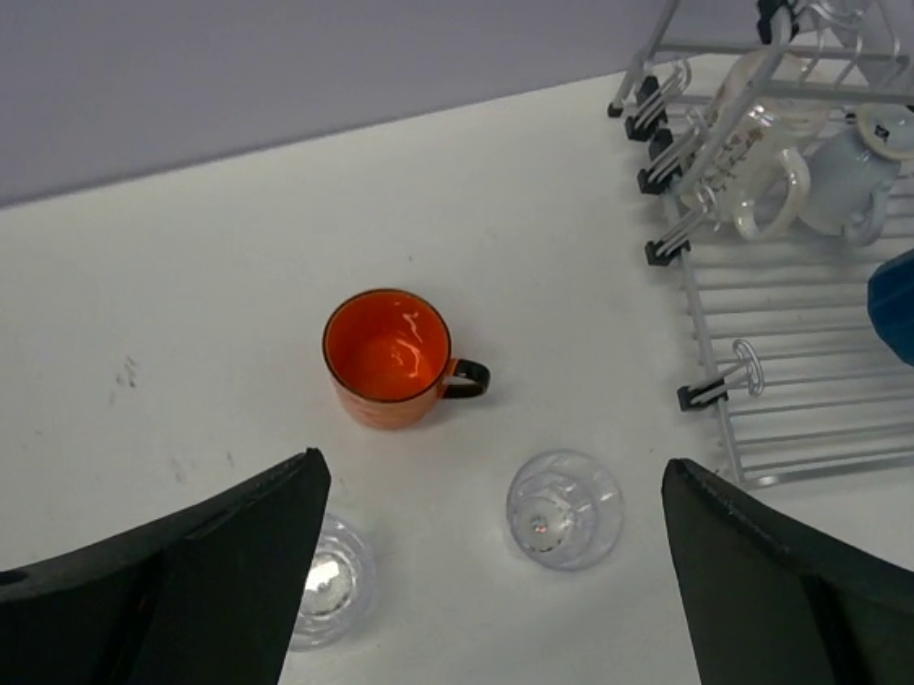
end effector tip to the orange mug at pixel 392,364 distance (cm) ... 39.5
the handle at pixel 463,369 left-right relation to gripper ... left
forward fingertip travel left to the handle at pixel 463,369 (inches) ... 9.0
